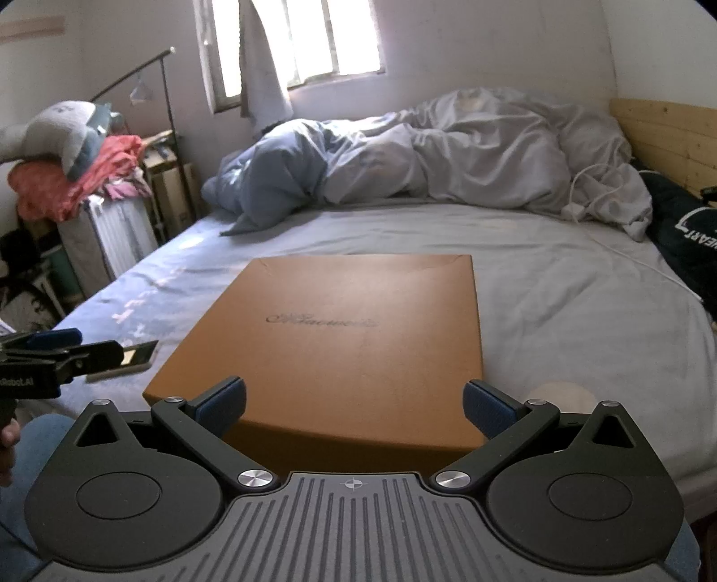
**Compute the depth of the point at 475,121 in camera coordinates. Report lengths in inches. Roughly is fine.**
It's about 35 in away.

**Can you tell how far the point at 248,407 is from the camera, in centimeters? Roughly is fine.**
Around 23 cm.

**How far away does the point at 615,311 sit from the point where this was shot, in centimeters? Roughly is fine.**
That's 39 cm.

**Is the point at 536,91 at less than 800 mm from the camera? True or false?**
False.

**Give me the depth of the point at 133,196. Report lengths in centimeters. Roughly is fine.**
Roughly 116 cm.

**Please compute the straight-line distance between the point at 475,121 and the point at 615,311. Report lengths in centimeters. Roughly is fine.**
They're about 77 cm apart.

